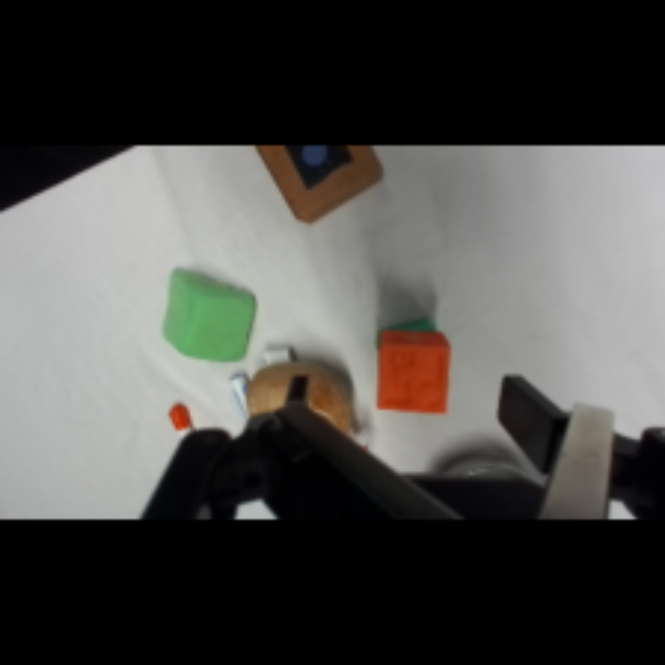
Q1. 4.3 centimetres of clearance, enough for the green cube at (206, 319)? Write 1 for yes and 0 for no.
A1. 0

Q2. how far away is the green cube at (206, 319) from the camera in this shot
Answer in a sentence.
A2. The z-distance from the camera to the green cube at (206, 319) is 360 millimetres.

